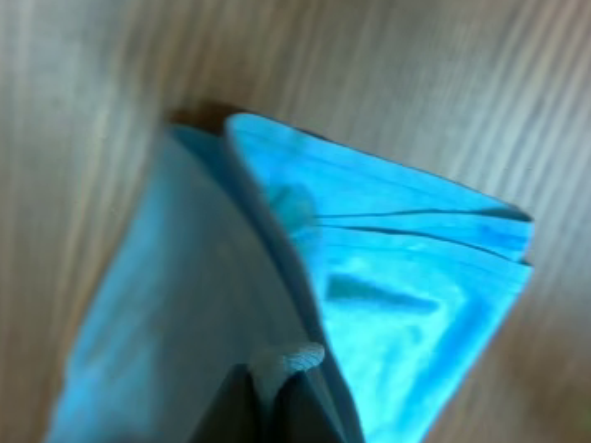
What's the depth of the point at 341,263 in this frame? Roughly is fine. 11 inches, roughly.
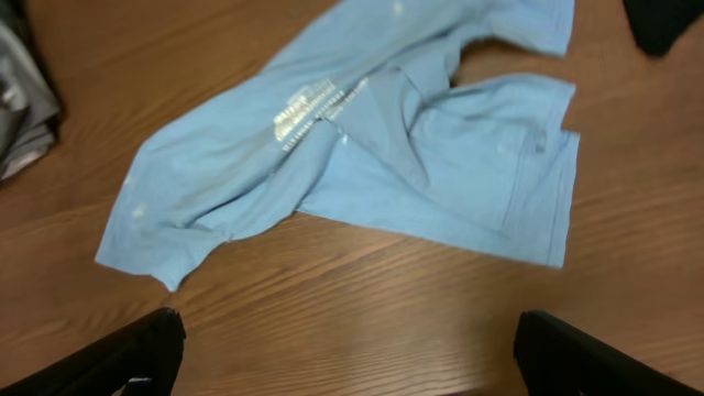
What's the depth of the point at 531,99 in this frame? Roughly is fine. 16 inches, roughly.
